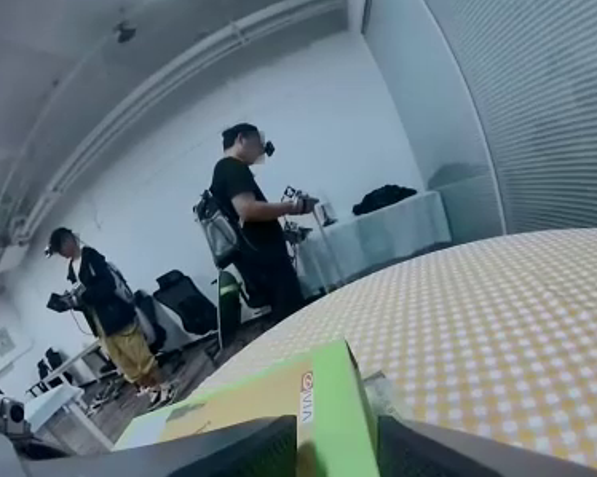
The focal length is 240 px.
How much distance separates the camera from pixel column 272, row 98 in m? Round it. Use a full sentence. The estimated depth of pixel column 272, row 98 from the camera is 2.3 m.
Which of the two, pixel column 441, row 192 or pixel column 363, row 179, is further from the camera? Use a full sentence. Out of pixel column 441, row 192 and pixel column 363, row 179, the one further from the camera is pixel column 363, row 179.
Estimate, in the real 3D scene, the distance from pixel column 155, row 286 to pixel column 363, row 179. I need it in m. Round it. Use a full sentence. The estimated distance from pixel column 363, row 179 to pixel column 155, row 286 is 2.7 m.
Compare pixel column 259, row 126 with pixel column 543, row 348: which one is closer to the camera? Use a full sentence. Between pixel column 259, row 126 and pixel column 543, row 348, the one closer to the camera is pixel column 543, row 348.
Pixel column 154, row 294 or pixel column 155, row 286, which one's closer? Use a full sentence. Of the two, pixel column 155, row 286 and pixel column 154, row 294, the one nearest the camera is pixel column 154, row 294.
